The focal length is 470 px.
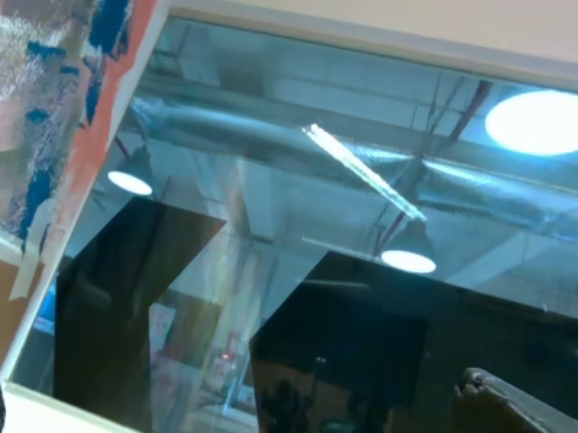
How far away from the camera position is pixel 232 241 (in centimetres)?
93.5

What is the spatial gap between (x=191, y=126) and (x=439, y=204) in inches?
21.18

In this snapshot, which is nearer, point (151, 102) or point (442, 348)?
point (442, 348)

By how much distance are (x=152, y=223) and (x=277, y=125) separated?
13.45 inches

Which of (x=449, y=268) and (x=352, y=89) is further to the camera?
(x=352, y=89)

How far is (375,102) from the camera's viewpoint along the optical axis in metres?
1.063

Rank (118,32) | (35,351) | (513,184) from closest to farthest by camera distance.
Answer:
(35,351), (118,32), (513,184)

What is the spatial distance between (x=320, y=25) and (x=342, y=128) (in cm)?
24.7

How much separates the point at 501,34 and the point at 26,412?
1197mm

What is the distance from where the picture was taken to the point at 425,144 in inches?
40.59

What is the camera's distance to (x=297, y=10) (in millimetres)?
1078

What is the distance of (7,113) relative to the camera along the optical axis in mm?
668

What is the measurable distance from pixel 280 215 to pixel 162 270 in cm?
25.9

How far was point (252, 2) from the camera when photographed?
108.8 centimetres

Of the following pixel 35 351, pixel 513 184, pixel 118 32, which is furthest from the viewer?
pixel 513 184

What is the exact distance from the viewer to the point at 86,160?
0.917 m

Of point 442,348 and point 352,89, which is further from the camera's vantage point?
point 352,89

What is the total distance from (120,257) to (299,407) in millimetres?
446

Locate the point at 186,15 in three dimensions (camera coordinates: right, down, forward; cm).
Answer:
(-24.9, -48.4, 111.8)

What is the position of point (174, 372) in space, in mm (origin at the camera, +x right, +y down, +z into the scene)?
(-213, 291, 845)

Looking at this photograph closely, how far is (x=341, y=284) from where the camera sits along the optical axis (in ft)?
2.996

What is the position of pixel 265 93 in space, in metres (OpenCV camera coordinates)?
(-0.055, -0.274, 1.059)

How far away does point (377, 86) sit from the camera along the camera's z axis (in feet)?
3.534
